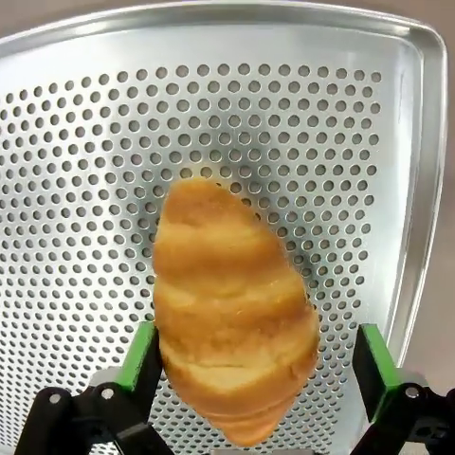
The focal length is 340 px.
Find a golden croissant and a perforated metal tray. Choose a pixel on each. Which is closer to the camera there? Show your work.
Golden croissant: at (233, 302), depth ≈ 11.4 cm
Perforated metal tray: at (380, 141), depth ≈ 14.2 cm
Comparison: 11.4 < 14.2
Closer: golden croissant
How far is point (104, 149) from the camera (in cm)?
13.1
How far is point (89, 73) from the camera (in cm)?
11.8
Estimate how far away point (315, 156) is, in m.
0.143
